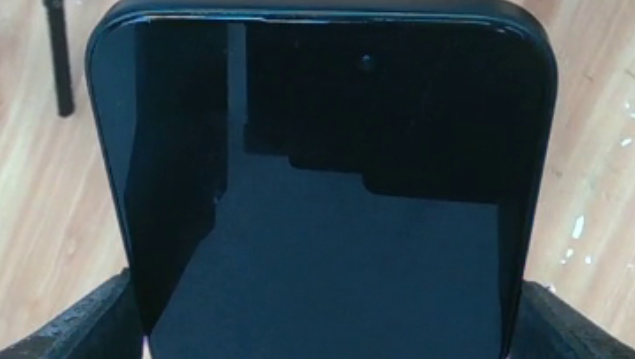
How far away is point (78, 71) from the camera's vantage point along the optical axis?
1.381 feet

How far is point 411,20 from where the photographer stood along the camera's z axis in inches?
4.16

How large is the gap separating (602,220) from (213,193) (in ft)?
0.717

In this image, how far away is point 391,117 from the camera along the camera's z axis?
114 mm

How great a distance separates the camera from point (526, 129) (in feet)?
0.372

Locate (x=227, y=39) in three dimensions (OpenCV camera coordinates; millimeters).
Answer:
(-13, -20, 110)

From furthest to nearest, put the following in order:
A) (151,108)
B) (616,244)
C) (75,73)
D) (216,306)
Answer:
(75,73) > (616,244) > (216,306) > (151,108)

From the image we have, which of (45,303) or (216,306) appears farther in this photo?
(45,303)

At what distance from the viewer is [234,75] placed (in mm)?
113

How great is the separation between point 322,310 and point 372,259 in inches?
0.60

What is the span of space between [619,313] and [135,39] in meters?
0.246

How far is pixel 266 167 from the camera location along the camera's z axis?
0.121m

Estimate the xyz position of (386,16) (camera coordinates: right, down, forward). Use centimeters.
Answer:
(1.0, -2.2, 10.6)

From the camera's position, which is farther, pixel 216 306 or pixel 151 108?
pixel 216 306

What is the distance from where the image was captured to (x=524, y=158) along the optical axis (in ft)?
0.380

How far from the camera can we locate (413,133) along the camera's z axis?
0.378 feet

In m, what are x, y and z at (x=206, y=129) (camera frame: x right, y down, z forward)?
(-0.017, -0.008, 0.119)

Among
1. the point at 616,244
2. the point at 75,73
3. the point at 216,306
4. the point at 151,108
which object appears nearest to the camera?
the point at 151,108

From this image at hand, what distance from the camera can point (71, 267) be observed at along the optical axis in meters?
0.419

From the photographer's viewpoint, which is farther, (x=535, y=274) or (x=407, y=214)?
(x=535, y=274)

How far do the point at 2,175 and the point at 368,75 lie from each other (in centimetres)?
38.4

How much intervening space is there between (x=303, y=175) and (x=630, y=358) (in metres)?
0.055

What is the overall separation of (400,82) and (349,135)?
1.2cm
